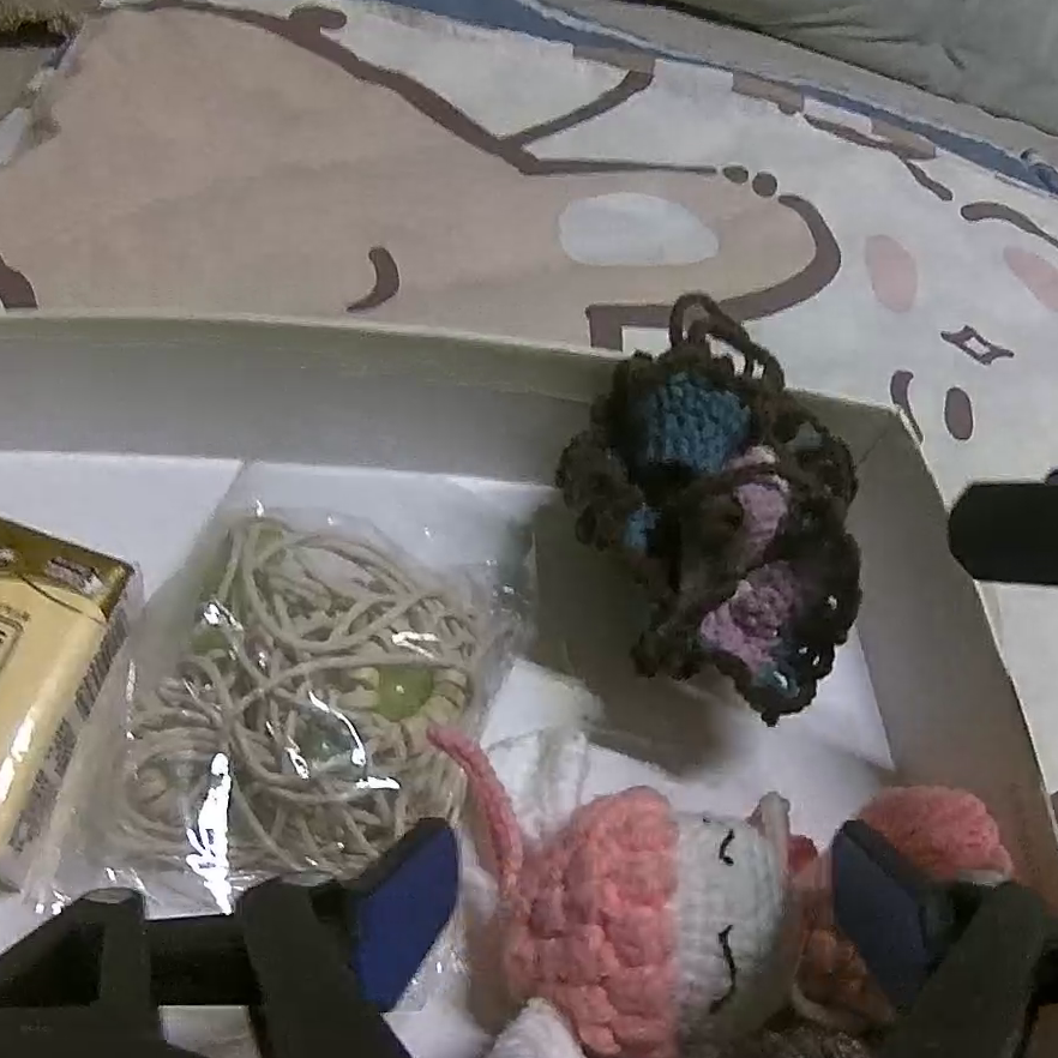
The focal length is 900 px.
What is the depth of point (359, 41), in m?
0.320
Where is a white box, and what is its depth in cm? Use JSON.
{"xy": [103, 433], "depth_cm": 20.7}
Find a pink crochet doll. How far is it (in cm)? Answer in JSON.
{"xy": [649, 926], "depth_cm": 14.9}
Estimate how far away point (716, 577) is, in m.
0.196
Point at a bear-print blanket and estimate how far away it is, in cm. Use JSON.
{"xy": [229, 146], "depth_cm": 28.4}
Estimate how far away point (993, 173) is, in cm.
43.1
